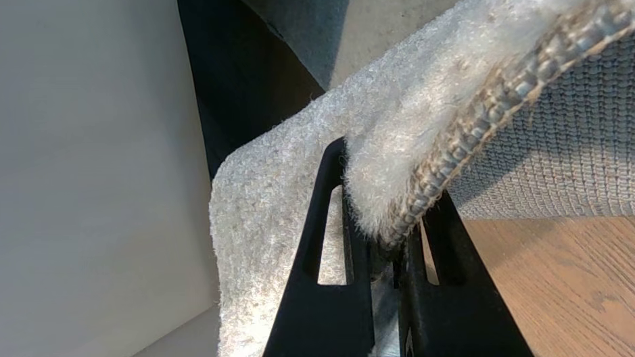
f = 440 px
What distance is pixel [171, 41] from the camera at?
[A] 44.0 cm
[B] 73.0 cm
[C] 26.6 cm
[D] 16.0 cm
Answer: [C]
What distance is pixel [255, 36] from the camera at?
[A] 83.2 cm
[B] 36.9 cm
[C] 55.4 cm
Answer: [C]
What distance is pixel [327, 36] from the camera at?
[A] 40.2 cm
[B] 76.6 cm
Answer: [A]
